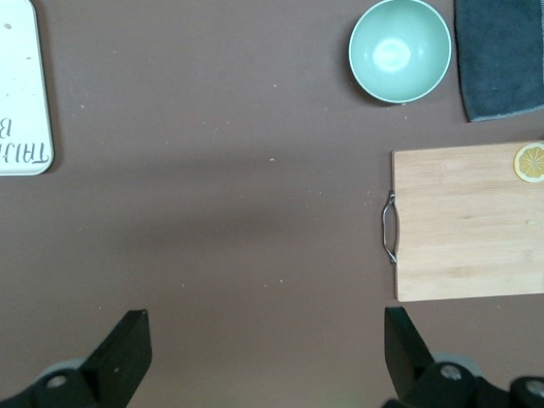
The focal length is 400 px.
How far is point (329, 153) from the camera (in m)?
0.595
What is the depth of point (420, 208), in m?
0.598
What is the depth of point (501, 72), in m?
0.569
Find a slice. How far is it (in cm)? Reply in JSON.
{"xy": [534, 159], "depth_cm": 57.9}
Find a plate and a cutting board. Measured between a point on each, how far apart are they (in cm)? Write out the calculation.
Plate: at (6, 131), depth ≈ 59.6 cm
Cutting board: at (476, 226), depth ≈ 60.1 cm
Offset in the image plane ≈ 72.3 cm
Depth offset = 60.1 − 59.6 = 0.5 cm
Straight-line distance = √(offset in the image plane² + depth offset²) = √(72.3² + 0.5²) = 72.3 cm
